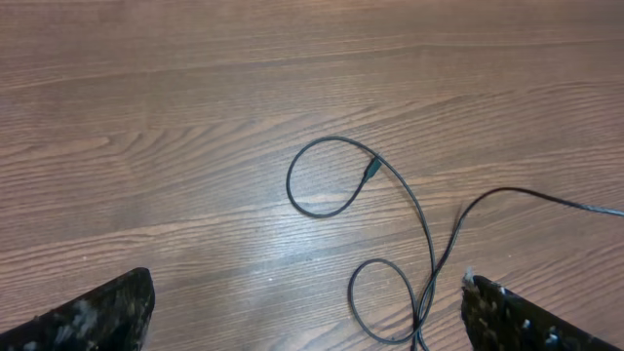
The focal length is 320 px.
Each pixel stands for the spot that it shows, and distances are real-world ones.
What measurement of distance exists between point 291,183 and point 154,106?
21.1 cm

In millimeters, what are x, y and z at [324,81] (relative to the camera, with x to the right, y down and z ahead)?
(17, -144, 484)

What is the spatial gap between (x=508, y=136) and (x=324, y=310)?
40.9 centimetres

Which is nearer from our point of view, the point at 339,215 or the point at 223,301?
the point at 223,301

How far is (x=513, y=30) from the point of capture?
590 mm

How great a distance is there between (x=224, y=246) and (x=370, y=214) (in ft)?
0.648

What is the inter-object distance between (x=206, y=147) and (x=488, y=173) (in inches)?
16.80

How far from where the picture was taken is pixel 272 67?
474mm

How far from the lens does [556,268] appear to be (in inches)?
18.64

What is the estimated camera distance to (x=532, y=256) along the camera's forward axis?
0.471m

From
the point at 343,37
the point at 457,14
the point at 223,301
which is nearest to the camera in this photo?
the point at 223,301

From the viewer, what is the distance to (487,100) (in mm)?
533

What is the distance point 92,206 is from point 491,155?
57.2cm

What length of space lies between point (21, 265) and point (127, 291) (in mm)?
391

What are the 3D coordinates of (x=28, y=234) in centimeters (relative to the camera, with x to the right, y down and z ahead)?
(-32.5, 6.7, 35.8)

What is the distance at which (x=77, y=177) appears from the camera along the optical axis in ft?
1.258

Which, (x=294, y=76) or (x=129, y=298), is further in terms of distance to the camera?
(x=294, y=76)

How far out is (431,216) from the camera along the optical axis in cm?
45.7

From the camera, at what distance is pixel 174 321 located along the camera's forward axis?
14.28 inches

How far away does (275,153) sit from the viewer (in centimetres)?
43.9

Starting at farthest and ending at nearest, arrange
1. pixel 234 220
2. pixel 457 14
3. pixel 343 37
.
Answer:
pixel 457 14 > pixel 343 37 > pixel 234 220

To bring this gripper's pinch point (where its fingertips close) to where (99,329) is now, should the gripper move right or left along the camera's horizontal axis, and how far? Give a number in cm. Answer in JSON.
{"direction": "left", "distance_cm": 4.8}

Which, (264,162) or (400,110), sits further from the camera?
(400,110)

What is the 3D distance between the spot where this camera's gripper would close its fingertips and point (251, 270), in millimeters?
318

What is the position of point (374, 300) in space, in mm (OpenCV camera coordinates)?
(80, 162, 411)

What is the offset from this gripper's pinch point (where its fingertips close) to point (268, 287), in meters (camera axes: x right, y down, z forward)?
(-0.054, 0.104, 0.296)

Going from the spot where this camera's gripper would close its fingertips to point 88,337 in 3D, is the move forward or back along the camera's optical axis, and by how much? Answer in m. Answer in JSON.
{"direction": "back", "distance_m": 0.027}
